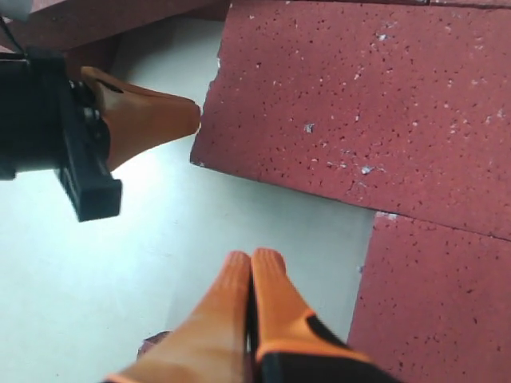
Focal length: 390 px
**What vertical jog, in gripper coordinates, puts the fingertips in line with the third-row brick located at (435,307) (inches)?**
Down by 2.4 inches

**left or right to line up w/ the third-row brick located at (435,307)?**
Right

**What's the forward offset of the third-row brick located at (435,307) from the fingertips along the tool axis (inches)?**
2.5 inches

